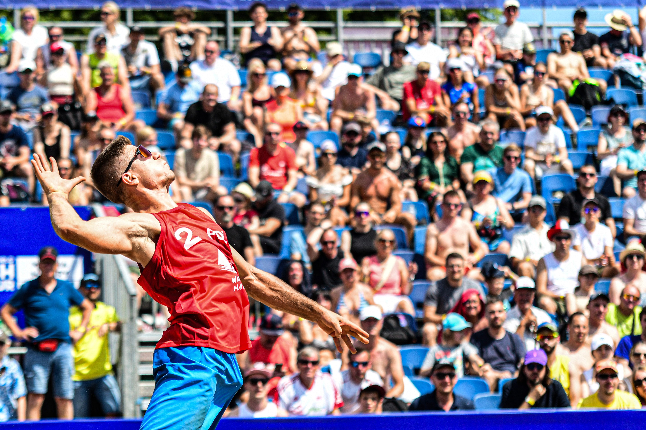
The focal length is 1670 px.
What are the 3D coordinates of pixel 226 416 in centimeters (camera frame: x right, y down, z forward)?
(-73, 153, 1258)

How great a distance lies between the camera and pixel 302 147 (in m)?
19.7

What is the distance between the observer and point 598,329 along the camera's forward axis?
49.9 feet

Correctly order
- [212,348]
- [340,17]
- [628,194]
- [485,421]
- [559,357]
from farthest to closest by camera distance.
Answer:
[340,17]
[628,194]
[559,357]
[485,421]
[212,348]

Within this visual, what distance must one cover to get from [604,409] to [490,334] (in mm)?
4996

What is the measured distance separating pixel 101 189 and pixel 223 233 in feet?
1.87

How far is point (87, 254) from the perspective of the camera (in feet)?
50.9

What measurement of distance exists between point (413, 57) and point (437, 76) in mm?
423

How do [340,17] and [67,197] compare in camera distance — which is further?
[340,17]

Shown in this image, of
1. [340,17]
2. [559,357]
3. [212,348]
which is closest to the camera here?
[212,348]

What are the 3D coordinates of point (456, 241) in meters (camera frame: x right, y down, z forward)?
(1.36, 0.27, 17.03)

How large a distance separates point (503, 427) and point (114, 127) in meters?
10.8

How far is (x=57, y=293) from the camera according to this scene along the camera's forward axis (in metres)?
14.9

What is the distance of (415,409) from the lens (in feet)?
44.2

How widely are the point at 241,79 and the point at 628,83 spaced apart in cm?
548

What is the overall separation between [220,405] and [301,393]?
22.7 ft

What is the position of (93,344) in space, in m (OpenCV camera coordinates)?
(-2.07, 1.17, 15.05)

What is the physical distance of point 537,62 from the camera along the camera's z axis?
23500 mm

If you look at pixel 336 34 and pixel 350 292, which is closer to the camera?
pixel 350 292

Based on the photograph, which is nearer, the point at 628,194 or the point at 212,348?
the point at 212,348

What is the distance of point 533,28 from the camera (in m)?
26.8

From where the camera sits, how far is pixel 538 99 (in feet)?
71.2

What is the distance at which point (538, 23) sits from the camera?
85.4ft
